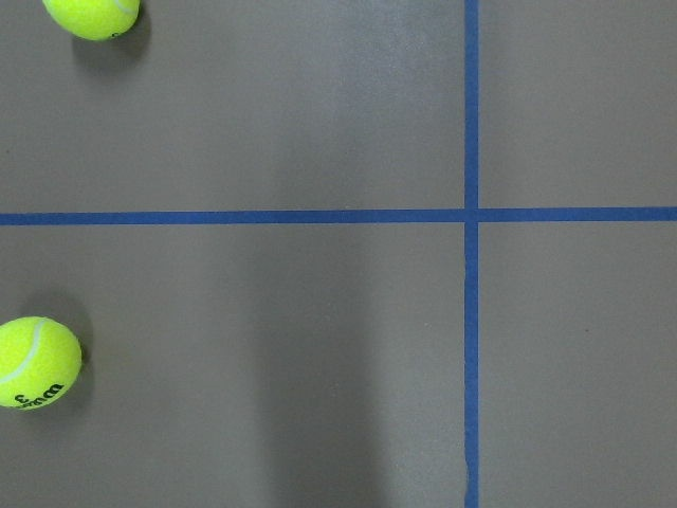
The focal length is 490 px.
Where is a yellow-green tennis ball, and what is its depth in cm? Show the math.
Location: (40, 354)
Opposite edges: (40, 318), (40, 406)
Apparent size = 406 - 318 = 88 px
Physical size ≈ 6.5 cm
Distance from the camera = focal length · physical size / apparent size = 490 · 6.5 / 88 = 36.2 cm
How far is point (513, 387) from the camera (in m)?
0.363
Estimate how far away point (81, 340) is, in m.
0.402
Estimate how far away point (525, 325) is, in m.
0.362
